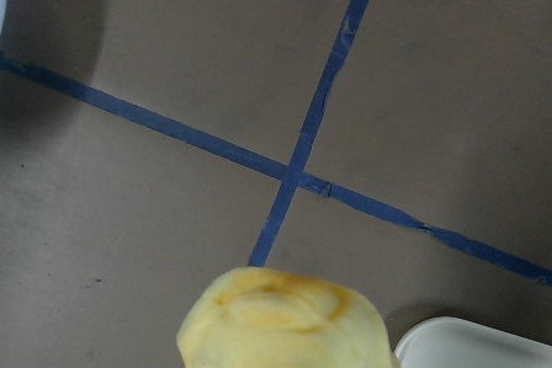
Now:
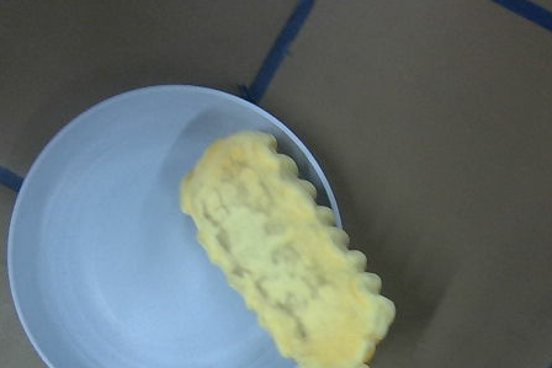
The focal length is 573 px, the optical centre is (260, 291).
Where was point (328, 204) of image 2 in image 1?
out of view
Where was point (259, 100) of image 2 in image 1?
out of view
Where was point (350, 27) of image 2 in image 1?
out of view
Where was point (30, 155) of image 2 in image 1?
out of view
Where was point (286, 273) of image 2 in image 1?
out of view
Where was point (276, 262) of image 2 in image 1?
out of view
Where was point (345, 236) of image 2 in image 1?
out of view
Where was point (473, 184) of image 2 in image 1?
out of view
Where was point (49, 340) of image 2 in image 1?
out of view
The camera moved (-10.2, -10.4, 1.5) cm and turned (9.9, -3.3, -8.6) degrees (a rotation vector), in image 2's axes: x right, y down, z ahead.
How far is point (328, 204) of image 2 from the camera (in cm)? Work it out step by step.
In image 1: out of view, so can't triangulate
Depth ≈ 32.5 cm
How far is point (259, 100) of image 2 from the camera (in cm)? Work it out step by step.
In image 1: out of view, so can't triangulate
Depth ≈ 35.0 cm
